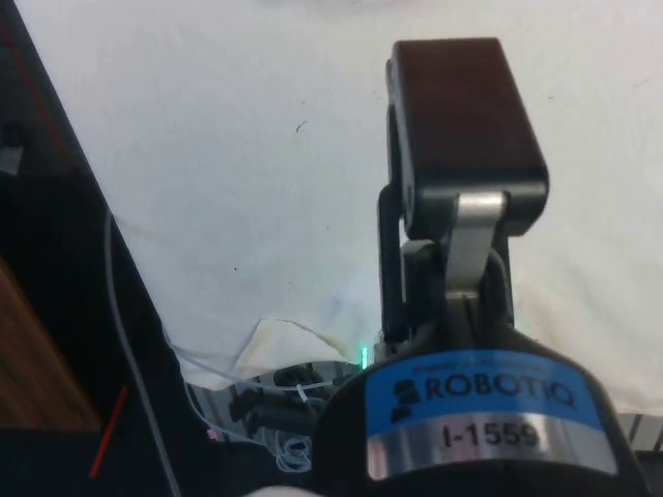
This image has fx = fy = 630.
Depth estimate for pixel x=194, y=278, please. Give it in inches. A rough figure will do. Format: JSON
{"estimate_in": 30}
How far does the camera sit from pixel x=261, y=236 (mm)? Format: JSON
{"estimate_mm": 699}
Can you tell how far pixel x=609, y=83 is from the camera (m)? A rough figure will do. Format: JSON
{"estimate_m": 0.54}
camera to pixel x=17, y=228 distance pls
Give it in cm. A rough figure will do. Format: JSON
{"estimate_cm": 153}
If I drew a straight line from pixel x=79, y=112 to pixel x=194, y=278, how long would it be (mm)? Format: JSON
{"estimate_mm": 230}
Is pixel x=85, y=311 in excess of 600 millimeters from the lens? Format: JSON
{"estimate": true}
